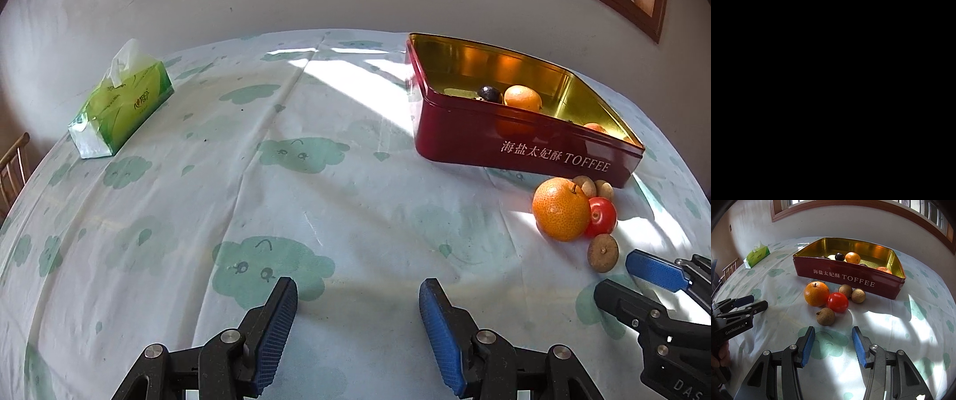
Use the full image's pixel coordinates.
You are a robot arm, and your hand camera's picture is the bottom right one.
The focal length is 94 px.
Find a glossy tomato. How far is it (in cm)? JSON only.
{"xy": [838, 302], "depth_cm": 12.9}
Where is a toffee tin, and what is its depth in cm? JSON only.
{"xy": [848, 276], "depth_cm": 16.3}
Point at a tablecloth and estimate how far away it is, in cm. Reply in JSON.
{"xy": [902, 330], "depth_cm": 11.9}
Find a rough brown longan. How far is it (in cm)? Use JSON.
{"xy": [825, 316], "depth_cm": 11.8}
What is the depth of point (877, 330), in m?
0.125
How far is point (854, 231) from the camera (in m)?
0.450
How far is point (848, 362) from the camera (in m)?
0.101
